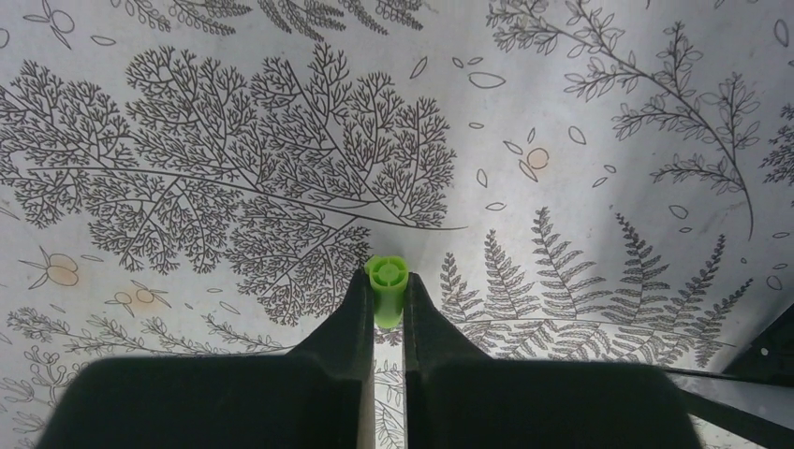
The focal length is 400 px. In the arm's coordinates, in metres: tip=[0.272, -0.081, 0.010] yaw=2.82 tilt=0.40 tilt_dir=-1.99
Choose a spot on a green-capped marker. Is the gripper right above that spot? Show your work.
Green-capped marker: at (387, 268)
Spot straight below the gripper: (392, 279)
Offset right in the picture ≈ -0.003 m
Offset up in the picture ≈ 0.011 m
Picture right, in the arm's axes = (cos(yaw), sin(yaw)) = (cos(2.82), sin(2.82)) = (-0.949, 0.316)
Picture up, in the arm's axes = (-sin(yaw), cos(yaw)) = (-0.316, -0.949)
Move = offset right × picture right + offset up × picture up = -0.003 × (-0.949, 0.316) + 0.011 × (-0.316, -0.949) = (-0.001, -0.011) m
Target = tip + move = (0.272, -0.081) + (-0.001, -0.011) = (0.271, -0.092) m
Distance to move = √((-0.001)² + (-0.011)²) = 0.011 m
Lined up (within 0.02 m)? 0.011 < 0.02, so yes
